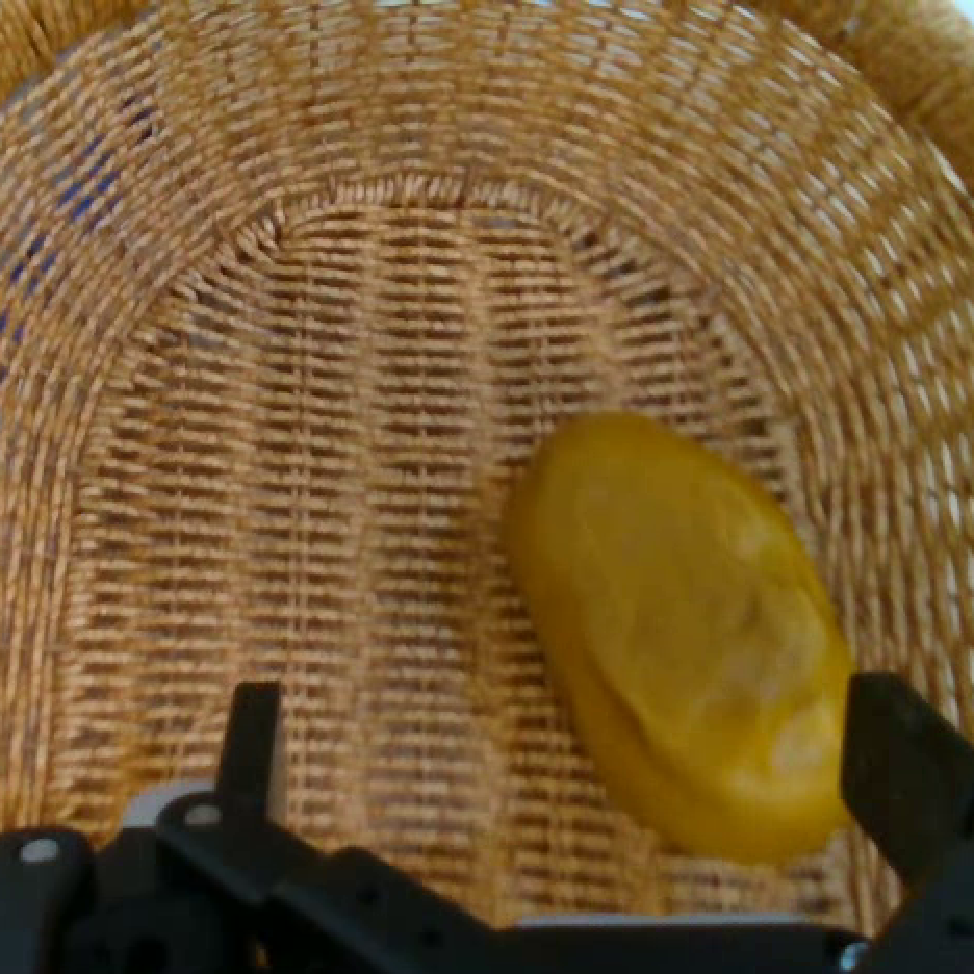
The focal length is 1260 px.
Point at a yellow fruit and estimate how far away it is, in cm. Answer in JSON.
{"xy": [677, 598], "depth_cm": 23.0}
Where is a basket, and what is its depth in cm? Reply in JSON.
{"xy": [186, 313], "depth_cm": 30.8}
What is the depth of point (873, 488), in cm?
29.0
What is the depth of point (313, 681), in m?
0.284
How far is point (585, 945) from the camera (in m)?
0.106
